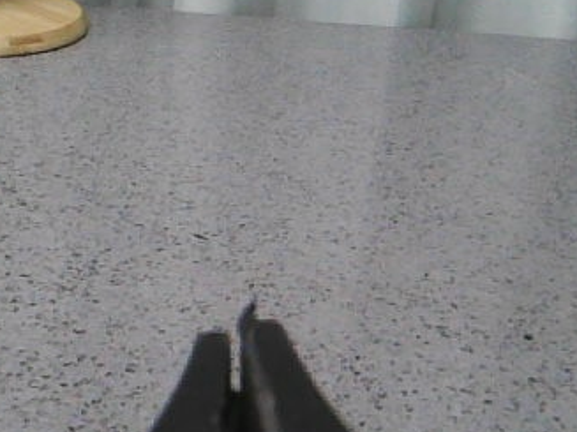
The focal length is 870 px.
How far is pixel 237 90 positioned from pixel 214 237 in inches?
6.99

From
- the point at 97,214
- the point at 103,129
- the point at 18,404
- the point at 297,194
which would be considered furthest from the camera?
the point at 103,129

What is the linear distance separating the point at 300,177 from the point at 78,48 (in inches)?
8.41

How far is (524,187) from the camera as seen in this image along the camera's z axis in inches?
16.77

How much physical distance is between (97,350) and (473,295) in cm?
14.1

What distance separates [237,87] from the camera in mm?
510

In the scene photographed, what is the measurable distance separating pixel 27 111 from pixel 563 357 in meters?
0.282

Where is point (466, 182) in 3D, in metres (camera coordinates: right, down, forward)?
(0.085, -0.016, 0.422)

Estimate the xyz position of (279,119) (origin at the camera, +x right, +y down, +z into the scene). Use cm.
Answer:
(-0.5, -5.3, 47.1)

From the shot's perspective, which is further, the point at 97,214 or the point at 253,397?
the point at 97,214

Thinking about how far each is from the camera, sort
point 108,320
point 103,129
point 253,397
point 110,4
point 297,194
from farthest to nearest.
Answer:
point 110,4 > point 103,129 > point 297,194 > point 108,320 > point 253,397

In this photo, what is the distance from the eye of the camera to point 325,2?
662mm

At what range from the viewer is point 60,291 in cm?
29.9

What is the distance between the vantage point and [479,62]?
611 mm

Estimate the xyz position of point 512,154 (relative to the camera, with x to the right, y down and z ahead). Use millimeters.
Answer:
(116, -33, 461)

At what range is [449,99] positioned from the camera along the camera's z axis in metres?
0.532

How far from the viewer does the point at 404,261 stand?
1.139 feet

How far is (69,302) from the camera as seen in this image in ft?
0.965

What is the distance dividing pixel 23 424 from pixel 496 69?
445mm

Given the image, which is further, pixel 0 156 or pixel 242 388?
pixel 0 156

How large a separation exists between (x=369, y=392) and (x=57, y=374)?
3.73 inches

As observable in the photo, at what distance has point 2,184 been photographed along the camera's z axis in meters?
0.366

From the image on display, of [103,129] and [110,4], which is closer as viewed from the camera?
[103,129]
